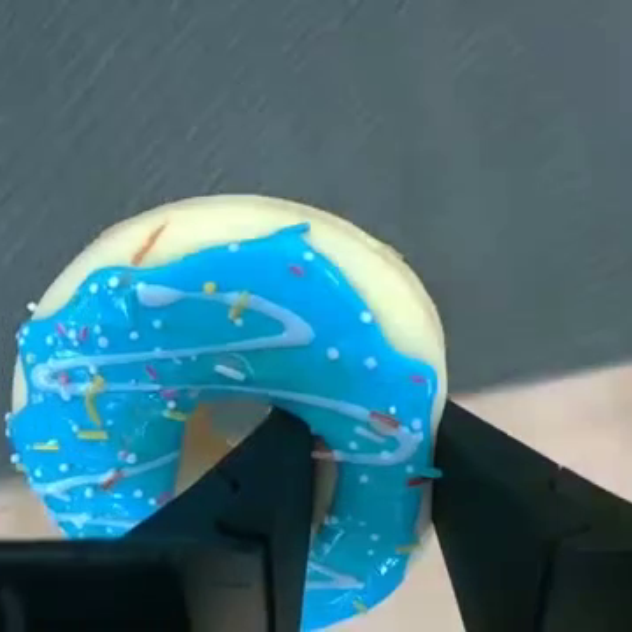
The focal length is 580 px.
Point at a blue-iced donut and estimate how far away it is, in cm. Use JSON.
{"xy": [234, 297], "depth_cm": 8.3}
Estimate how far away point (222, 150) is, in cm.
18.7
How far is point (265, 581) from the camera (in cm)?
5.9
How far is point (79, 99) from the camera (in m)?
0.186
